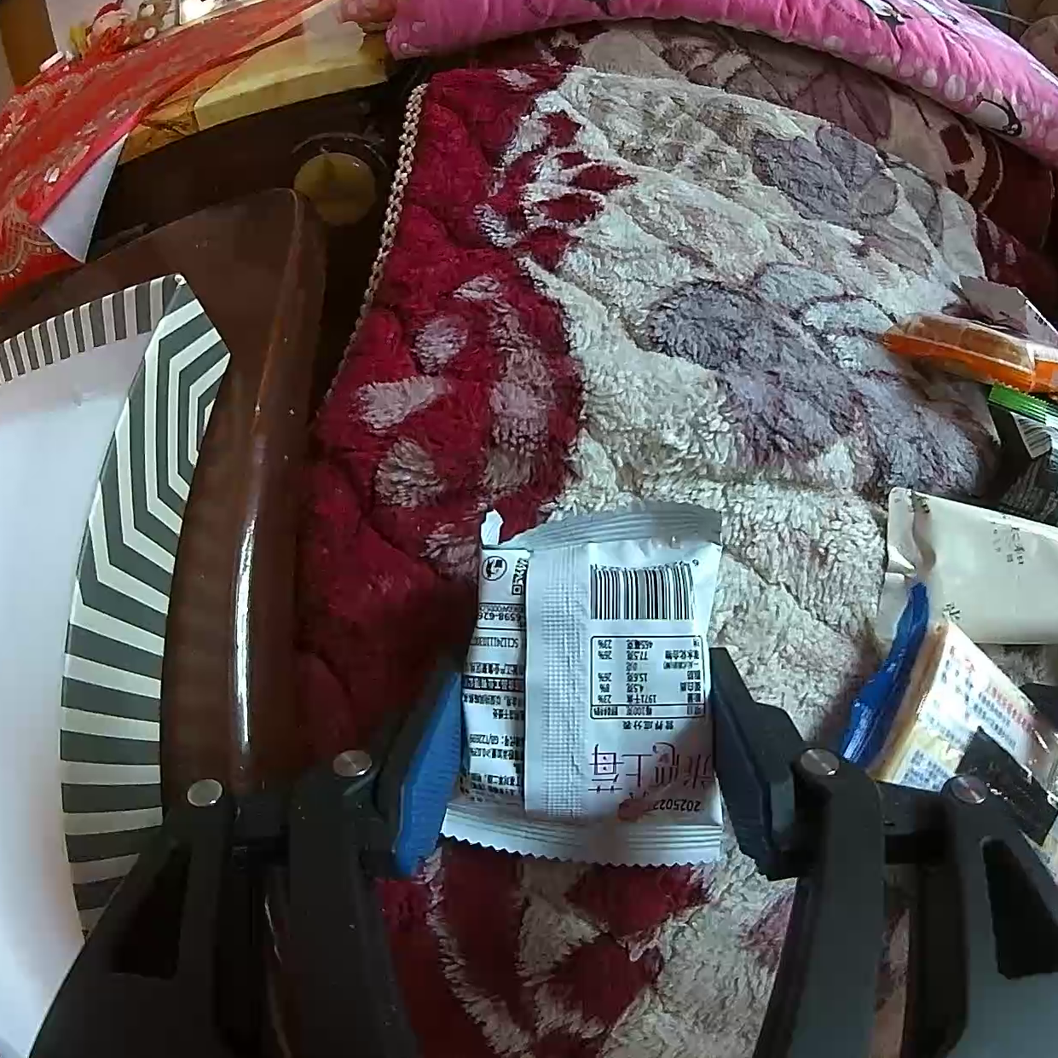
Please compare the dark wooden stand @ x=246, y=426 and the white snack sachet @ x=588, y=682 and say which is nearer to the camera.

white snack sachet

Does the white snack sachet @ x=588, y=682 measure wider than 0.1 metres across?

nope

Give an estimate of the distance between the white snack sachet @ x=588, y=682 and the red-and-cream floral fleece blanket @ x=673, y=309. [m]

0.129

